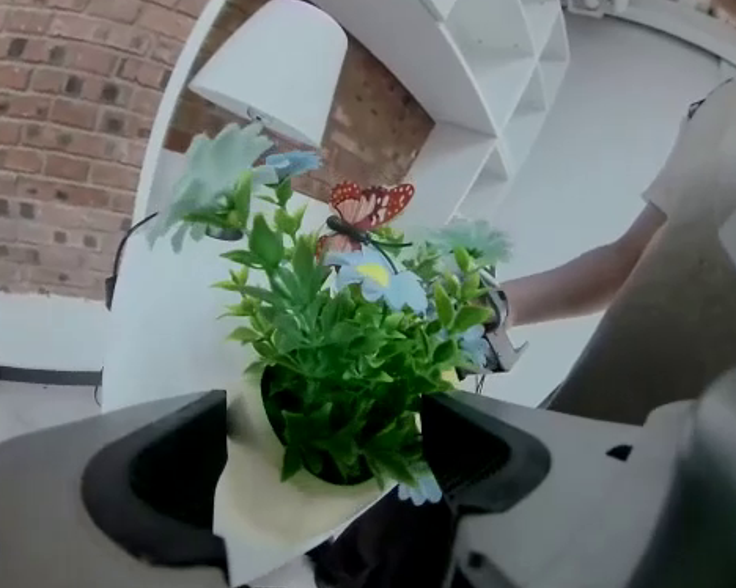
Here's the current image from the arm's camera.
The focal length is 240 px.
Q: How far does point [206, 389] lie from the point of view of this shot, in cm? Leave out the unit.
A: 14.8
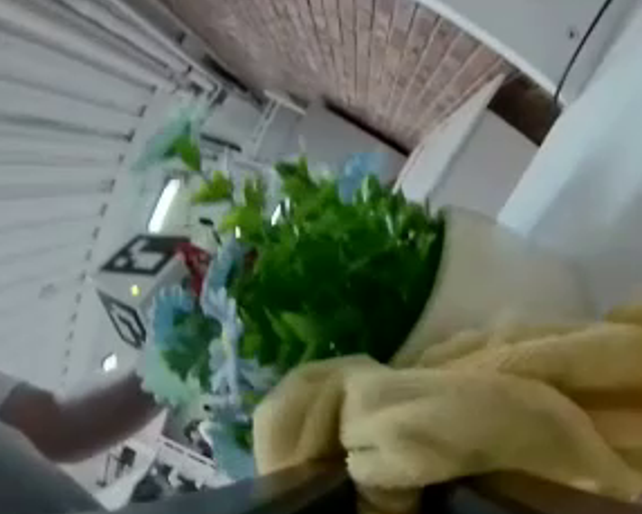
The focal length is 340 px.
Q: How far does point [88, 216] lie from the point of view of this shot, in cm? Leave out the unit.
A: 295.7
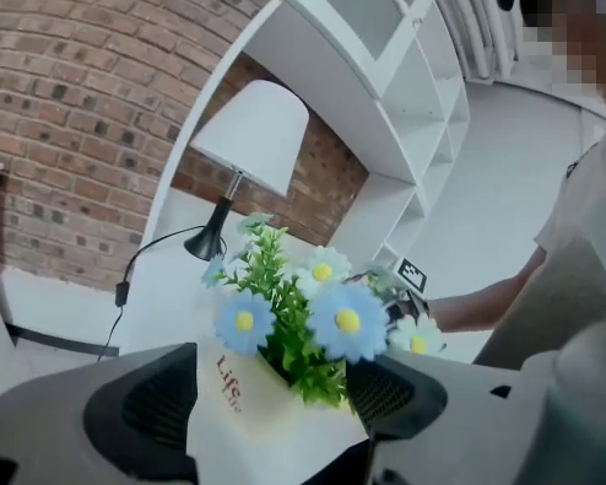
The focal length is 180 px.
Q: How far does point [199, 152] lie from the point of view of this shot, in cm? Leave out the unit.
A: 47.8
